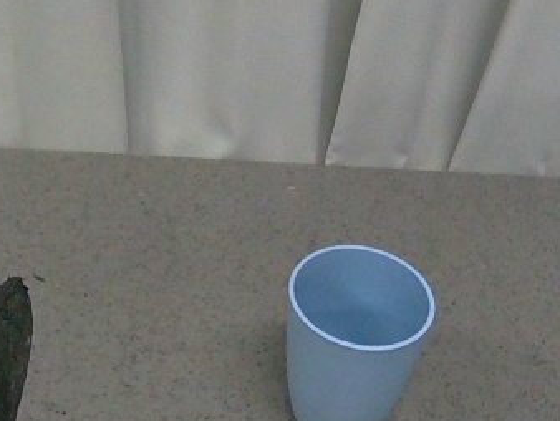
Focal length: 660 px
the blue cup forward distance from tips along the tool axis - 0.234 m
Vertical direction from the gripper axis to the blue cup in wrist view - Down
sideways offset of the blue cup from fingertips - Right: 0.064 m
